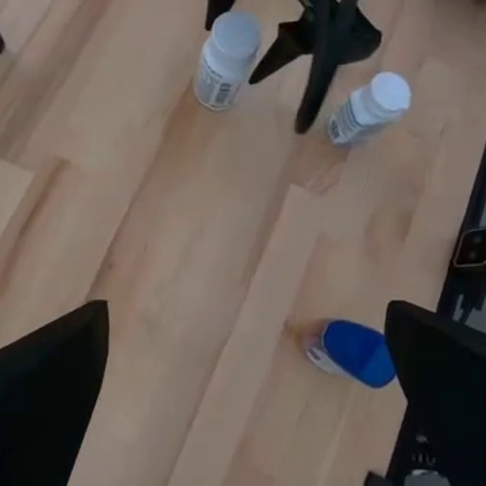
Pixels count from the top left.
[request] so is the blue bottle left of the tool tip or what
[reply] no
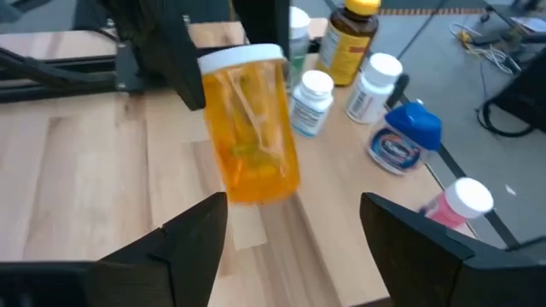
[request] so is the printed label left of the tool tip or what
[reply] no
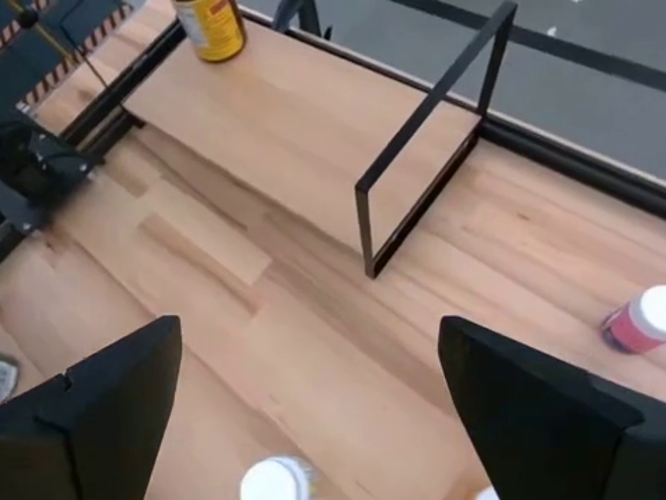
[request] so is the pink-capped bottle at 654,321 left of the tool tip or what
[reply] no
